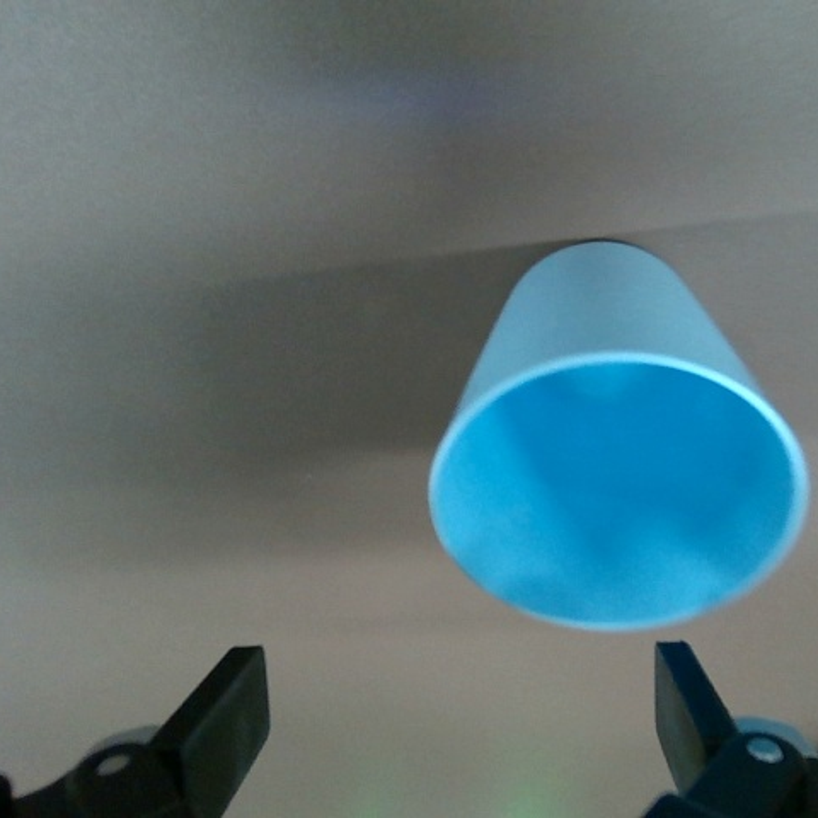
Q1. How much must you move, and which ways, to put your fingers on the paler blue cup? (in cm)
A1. The paler blue cup is 4.3 centimetres to the right, 3.8 centimetres up and 2.5 centimetres forward.

